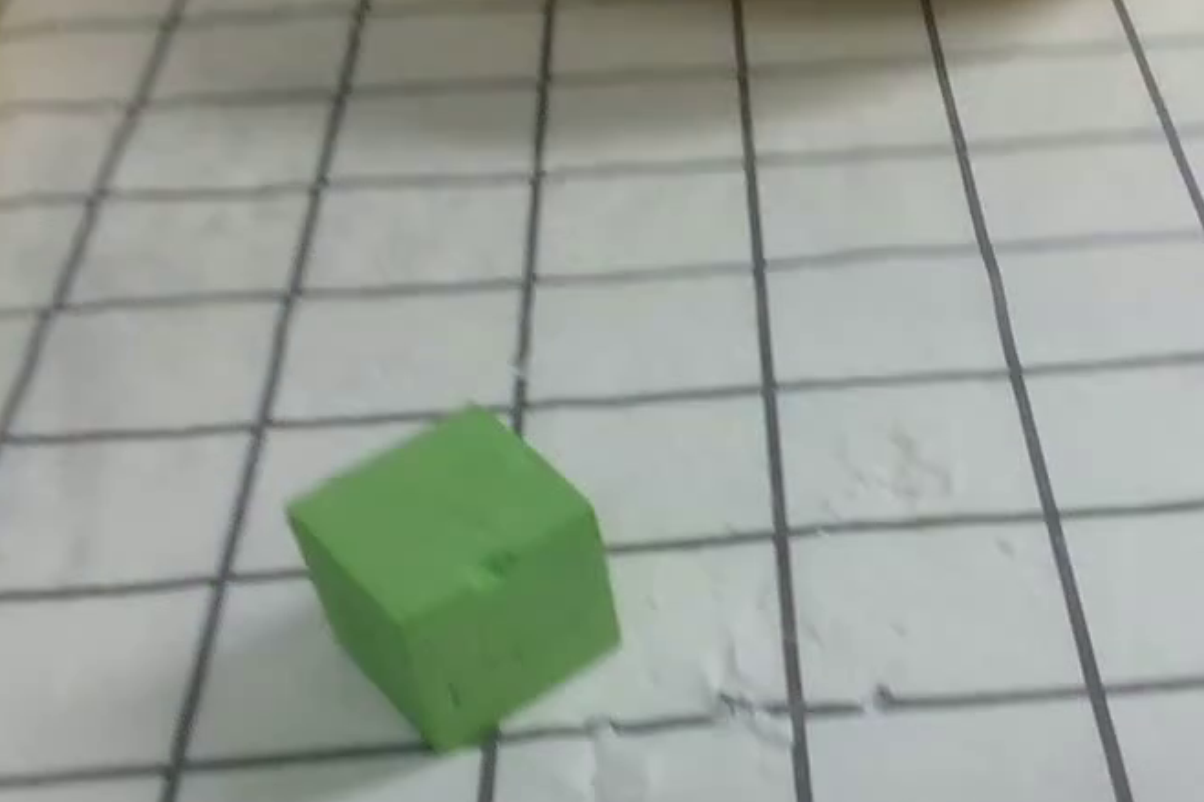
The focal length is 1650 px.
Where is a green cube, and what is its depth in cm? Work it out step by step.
Pixel: (456, 575)
Endpoints: (377, 453), (550, 691)
Span in pixels = √((550 − 377)² + (691 − 453)²) = 294 px
True span ≈ 4.3 cm
Distance = focal length × true span ÷ span in pixels = 1650 × 4.3 ÷ 294 = 24.1 cm
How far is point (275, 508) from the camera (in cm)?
28.2
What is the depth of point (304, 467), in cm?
28.9
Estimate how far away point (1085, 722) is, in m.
0.242
